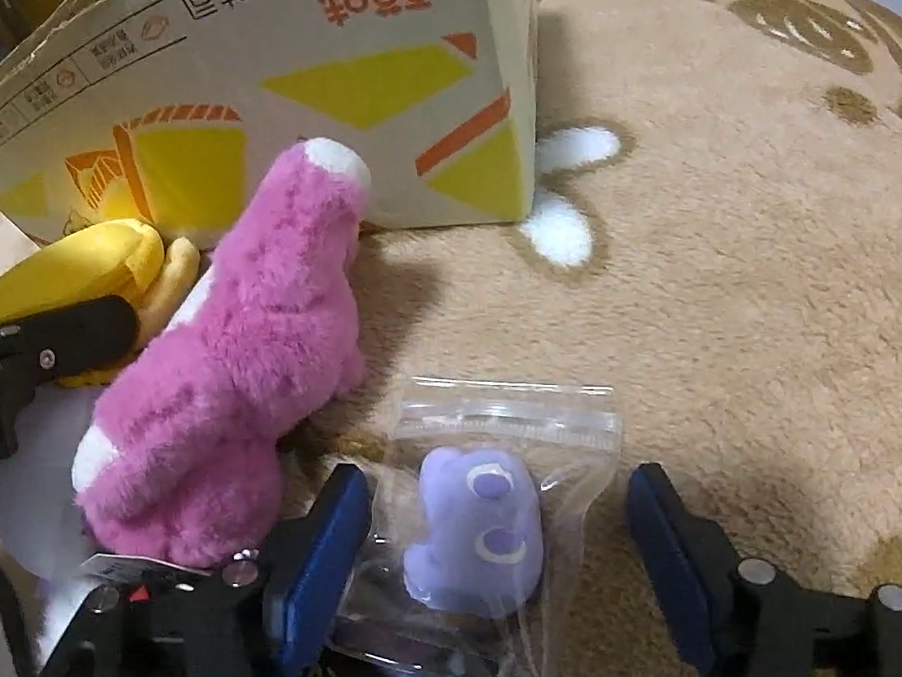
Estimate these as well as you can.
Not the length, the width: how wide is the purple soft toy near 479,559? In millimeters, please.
24

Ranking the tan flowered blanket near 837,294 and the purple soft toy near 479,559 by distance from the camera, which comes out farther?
tan flowered blanket

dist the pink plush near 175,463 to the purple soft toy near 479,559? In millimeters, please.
64

